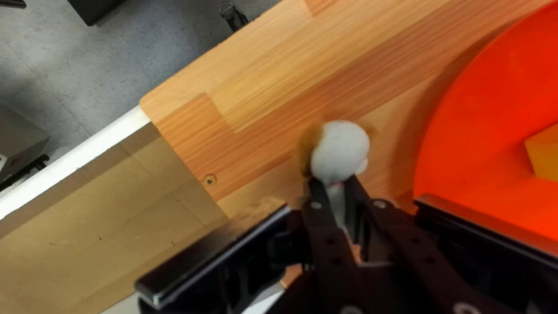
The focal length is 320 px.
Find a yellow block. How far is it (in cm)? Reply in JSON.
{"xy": [541, 144], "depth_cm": 17.8}
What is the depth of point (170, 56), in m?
0.69
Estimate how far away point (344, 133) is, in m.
0.16
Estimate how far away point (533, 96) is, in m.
0.19
